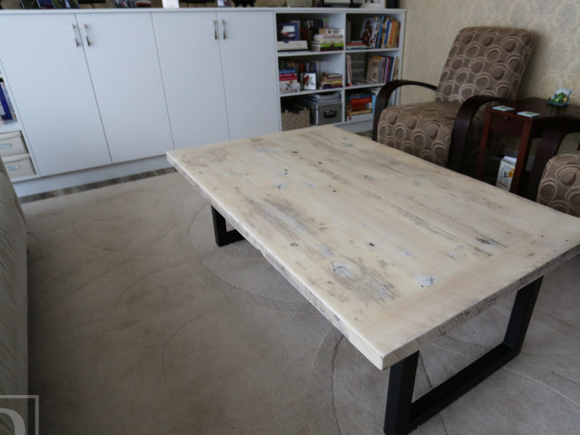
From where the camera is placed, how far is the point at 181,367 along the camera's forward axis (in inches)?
51.6

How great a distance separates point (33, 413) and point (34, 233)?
50.4 inches

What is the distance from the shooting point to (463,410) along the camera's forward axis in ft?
3.52

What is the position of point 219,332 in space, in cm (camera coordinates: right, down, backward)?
(-24, 41, -144)

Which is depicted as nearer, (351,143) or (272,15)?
(351,143)

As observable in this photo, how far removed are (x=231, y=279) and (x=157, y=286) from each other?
0.30 meters

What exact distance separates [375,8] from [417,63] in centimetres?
56

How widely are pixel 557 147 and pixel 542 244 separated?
40.1 inches

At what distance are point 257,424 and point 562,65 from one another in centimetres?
265

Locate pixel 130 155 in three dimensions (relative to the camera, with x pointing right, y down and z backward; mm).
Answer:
(-1068, -416, -2891)

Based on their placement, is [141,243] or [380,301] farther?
[141,243]

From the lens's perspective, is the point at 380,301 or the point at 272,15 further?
the point at 272,15

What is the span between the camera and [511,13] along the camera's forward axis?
2556 millimetres

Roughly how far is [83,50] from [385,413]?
8.46 feet

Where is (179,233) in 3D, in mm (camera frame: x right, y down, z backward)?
(-554, 87, -2122)

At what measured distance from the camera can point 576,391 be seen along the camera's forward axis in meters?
1.08

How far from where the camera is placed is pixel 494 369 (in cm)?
116

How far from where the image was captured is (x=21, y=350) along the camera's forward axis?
1.13 meters

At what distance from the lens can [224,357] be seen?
1331 mm

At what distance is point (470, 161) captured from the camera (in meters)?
2.45

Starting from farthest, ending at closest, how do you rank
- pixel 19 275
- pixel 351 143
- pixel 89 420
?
pixel 351 143 > pixel 19 275 > pixel 89 420

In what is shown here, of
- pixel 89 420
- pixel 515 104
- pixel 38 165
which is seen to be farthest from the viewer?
pixel 38 165

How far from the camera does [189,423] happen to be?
44.1 inches
